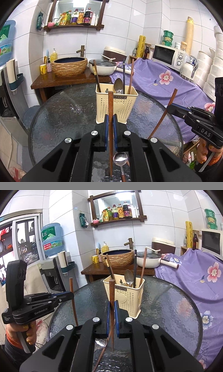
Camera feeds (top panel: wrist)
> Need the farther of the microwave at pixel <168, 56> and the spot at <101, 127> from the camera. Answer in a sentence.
Of the microwave at pixel <168, 56> and the spot at <101, 127>, the more distant from the viewpoint is the microwave at pixel <168, 56>.
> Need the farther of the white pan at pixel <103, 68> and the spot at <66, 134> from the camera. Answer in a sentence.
Of the white pan at pixel <103, 68> and the spot at <66, 134>, the more distant from the viewpoint is the white pan at pixel <103, 68>.
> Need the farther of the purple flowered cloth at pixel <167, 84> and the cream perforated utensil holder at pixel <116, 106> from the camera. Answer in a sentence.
Of the purple flowered cloth at pixel <167, 84> and the cream perforated utensil holder at pixel <116, 106>, the more distant from the viewpoint is the purple flowered cloth.
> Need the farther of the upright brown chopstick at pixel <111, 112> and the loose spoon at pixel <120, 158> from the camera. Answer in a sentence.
Of the upright brown chopstick at pixel <111, 112> and the loose spoon at pixel <120, 158>, the more distant from the viewpoint is the loose spoon.
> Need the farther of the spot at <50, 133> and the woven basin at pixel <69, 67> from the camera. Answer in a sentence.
Of the spot at <50, 133> and the woven basin at pixel <69, 67>, the more distant from the viewpoint is the woven basin at pixel <69, 67>.
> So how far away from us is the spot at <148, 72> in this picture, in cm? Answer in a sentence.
Looking through the camera, the spot at <148, 72> is about 92 cm away.
